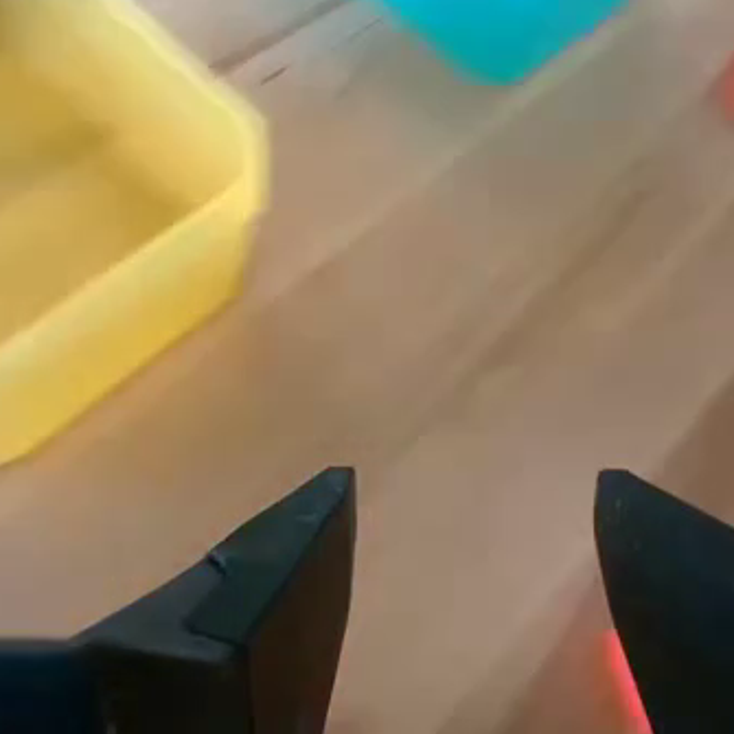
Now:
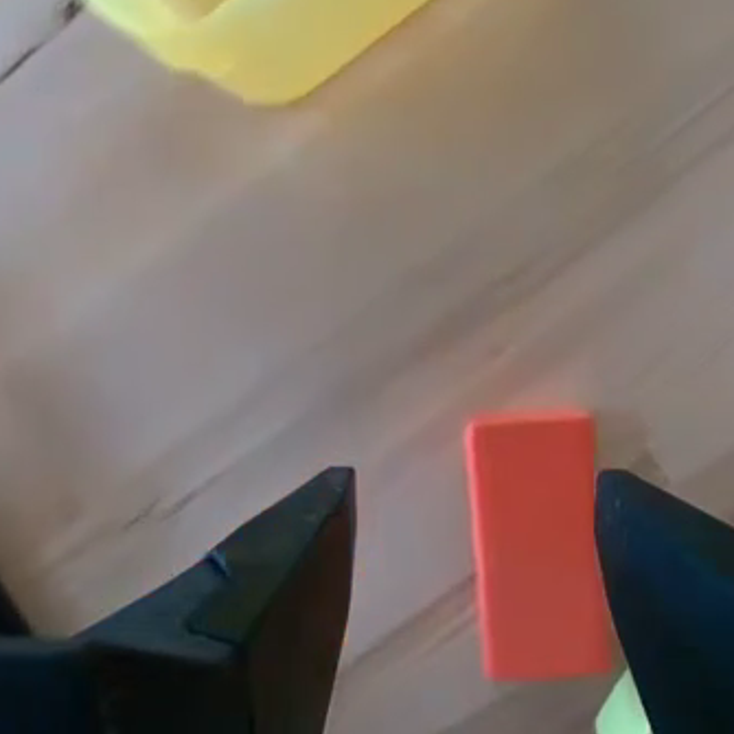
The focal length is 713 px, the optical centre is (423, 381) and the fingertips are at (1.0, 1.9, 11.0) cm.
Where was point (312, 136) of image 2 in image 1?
[33, 488]
